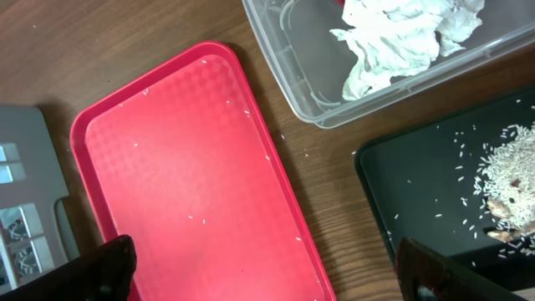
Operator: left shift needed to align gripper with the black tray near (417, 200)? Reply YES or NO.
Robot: NO
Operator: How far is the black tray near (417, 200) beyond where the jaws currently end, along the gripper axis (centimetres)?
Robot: 19.2 centimetres
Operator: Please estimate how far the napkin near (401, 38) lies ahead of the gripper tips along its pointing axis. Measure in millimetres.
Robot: 248 millimetres
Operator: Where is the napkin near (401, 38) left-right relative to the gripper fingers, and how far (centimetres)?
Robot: right by 14.8 centimetres
